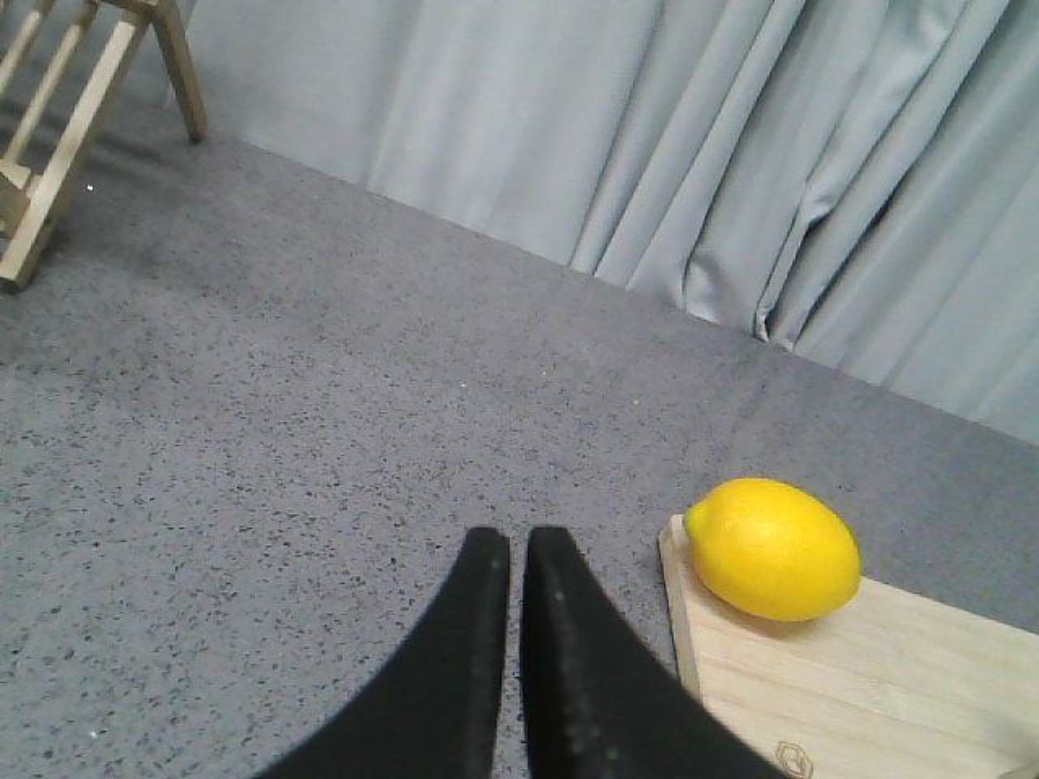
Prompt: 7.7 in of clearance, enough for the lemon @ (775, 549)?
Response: yes

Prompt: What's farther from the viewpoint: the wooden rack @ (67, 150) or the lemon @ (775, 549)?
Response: the wooden rack

